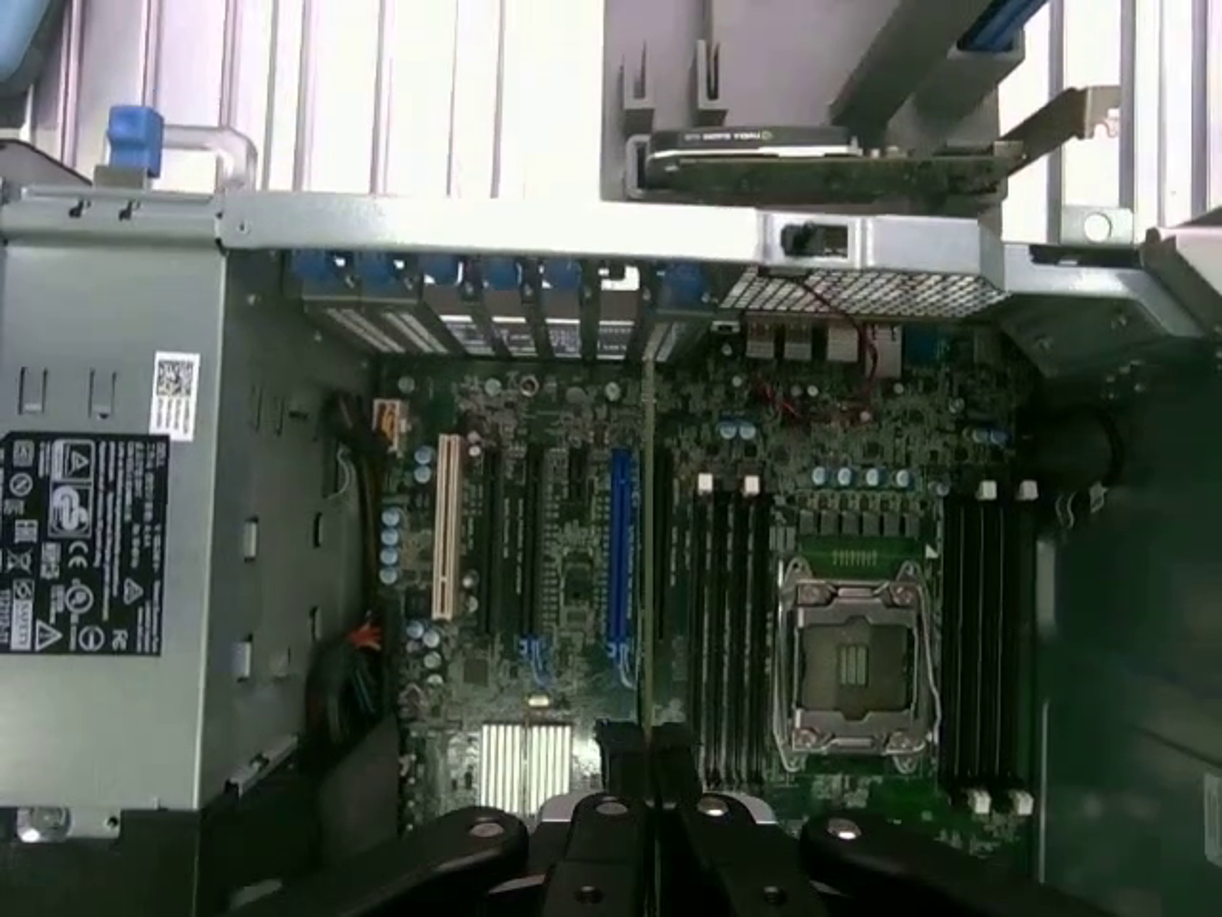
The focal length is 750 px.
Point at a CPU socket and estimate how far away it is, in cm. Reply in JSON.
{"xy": [854, 692], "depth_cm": 36.3}
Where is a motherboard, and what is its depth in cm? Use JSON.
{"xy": [715, 543], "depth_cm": 36.6}
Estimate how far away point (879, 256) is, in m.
0.221
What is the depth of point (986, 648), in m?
0.367
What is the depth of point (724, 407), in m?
0.370
